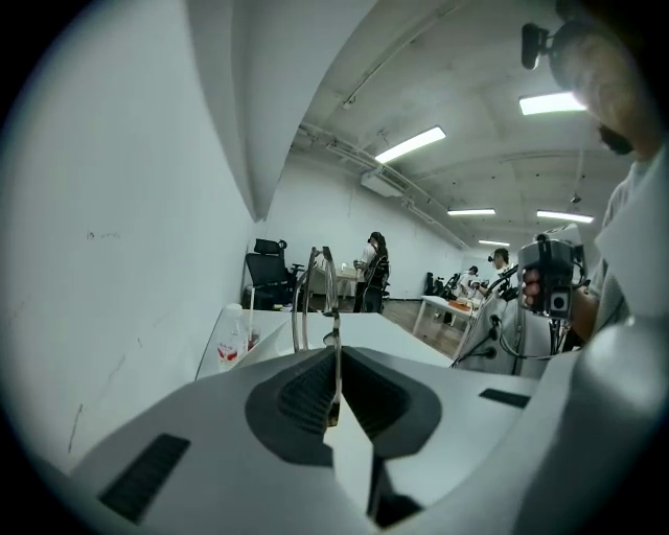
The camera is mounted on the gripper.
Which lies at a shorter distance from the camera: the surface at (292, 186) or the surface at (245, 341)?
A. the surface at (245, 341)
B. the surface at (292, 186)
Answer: A
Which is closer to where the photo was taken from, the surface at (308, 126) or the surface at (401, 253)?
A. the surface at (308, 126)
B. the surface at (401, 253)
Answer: A
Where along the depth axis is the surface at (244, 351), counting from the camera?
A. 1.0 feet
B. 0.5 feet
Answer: A
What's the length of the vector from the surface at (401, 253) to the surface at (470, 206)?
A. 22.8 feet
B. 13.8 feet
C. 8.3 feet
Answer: C
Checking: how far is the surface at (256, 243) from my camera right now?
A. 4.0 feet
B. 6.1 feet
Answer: B
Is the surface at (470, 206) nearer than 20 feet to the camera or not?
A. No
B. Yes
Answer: B
